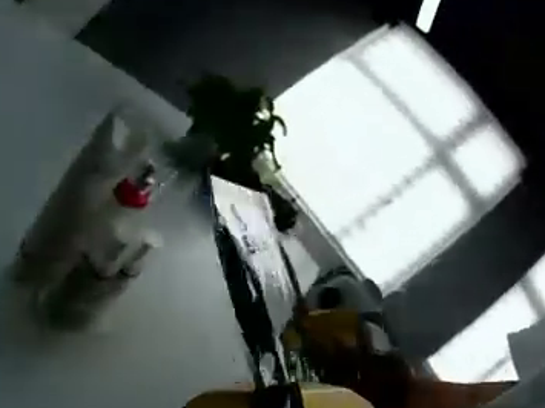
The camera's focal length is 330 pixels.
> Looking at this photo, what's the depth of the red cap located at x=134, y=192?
10 inches
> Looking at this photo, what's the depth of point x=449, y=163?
87 inches
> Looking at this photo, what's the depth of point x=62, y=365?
8 inches
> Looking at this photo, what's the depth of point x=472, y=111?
86 inches
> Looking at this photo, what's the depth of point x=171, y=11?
103 inches
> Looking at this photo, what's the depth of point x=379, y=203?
91 inches
